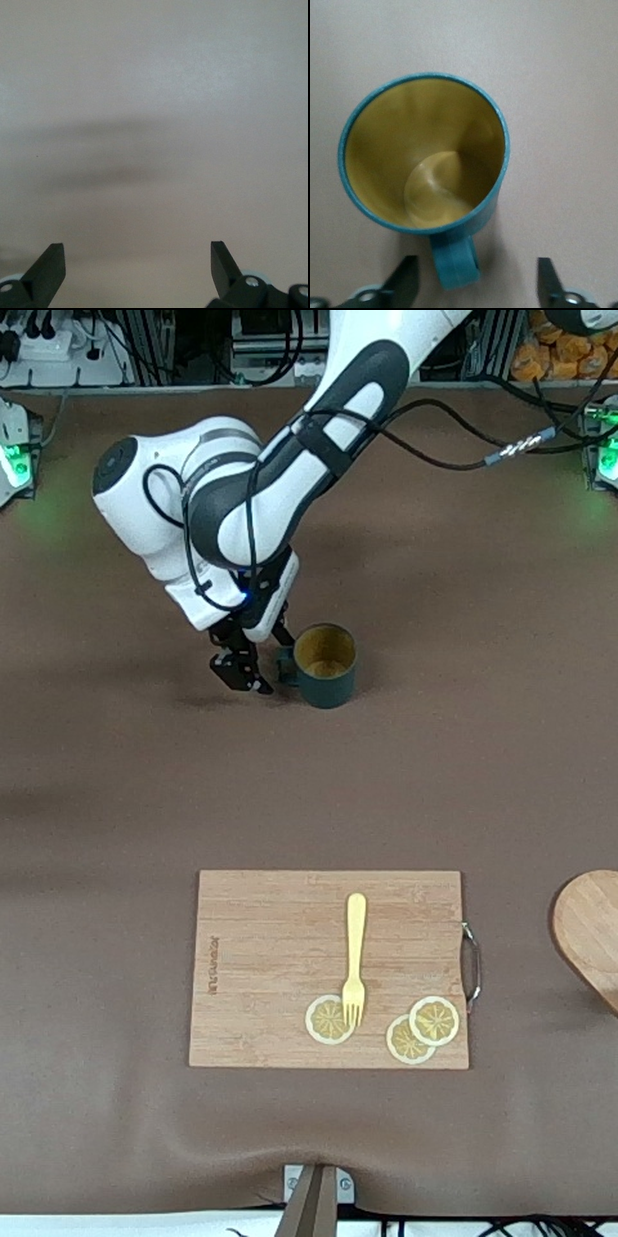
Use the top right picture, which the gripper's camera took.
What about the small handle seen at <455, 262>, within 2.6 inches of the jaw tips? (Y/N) Y
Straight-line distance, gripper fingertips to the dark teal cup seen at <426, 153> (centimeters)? 10.2 centimeters
